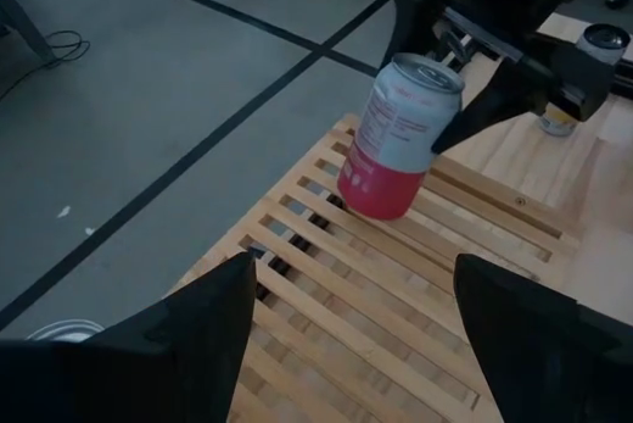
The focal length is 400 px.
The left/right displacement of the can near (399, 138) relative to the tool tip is 4 cm to the right.
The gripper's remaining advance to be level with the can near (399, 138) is 18 cm.
